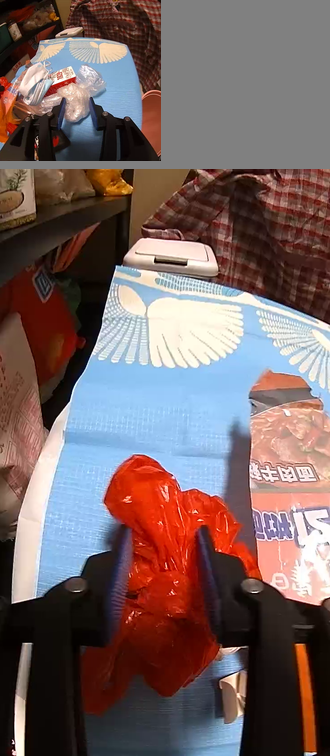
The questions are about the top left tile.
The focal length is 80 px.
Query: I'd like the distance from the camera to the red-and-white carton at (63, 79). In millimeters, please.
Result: 156
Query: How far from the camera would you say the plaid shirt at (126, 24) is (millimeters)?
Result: 329
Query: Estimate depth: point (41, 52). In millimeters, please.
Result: 360
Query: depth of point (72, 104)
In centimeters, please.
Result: 12.0
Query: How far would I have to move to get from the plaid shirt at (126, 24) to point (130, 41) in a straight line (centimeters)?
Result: 12.0
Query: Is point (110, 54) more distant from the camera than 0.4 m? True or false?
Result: false
